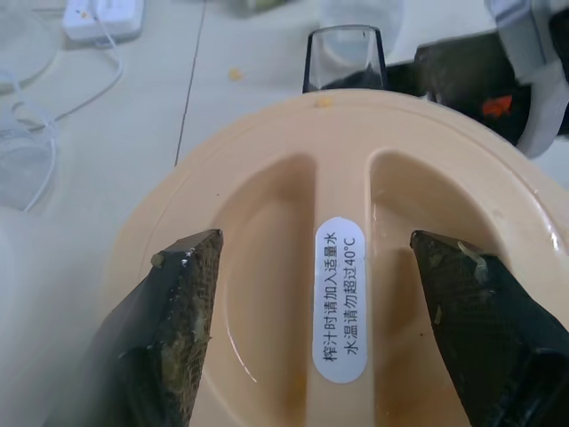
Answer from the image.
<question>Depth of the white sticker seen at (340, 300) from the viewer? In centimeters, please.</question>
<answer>8.7 centimeters</answer>
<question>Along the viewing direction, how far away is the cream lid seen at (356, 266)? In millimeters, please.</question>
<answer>90 millimeters</answer>
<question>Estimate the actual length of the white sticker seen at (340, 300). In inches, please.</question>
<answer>1.7 inches</answer>
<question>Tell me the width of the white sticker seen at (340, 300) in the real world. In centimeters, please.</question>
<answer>1.3 centimeters</answer>
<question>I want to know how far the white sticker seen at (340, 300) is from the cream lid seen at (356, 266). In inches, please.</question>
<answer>0.4 inches</answer>
